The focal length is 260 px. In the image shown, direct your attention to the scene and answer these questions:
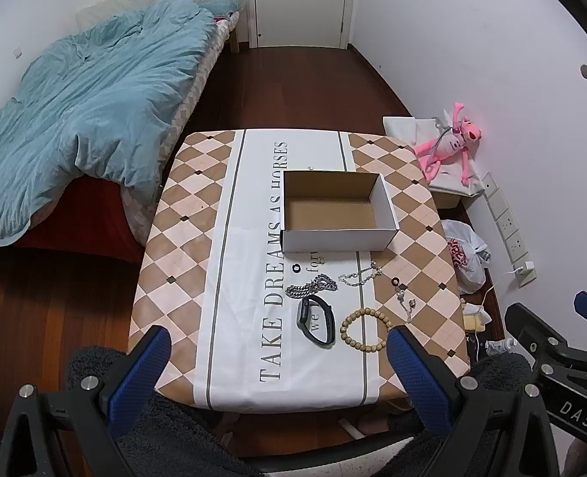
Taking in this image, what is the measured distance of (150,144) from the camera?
47.6cm

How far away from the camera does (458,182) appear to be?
0.904m

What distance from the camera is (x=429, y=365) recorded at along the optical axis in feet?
0.256

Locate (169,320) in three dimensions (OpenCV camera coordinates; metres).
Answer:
(-0.192, 0.128, 0.362)

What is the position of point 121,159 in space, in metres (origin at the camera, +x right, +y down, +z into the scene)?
(-0.345, -0.165, 0.431)

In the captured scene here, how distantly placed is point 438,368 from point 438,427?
2.2 centimetres

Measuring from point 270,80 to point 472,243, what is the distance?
1.603m

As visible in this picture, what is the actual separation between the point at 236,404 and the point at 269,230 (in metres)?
0.289

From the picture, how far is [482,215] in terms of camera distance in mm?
867

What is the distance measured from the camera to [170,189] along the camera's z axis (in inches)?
19.50

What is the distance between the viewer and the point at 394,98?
58.47 inches

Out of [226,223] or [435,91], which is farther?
[435,91]

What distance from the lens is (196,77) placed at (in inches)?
30.72

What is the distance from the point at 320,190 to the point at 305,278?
0.167 m

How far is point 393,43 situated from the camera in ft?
4.231

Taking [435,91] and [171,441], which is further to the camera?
[435,91]

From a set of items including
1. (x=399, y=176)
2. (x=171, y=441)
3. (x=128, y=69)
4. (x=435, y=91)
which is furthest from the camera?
(x=435, y=91)

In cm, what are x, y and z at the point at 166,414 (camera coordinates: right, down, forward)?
(-16.8, 23.6, 26.2)

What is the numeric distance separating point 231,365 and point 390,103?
5.914 feet

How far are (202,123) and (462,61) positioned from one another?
1378 millimetres

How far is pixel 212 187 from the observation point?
1.640 feet

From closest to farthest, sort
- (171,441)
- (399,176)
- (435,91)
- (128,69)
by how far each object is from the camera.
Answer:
(171,441) → (399,176) → (128,69) → (435,91)

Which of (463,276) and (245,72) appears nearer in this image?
(463,276)
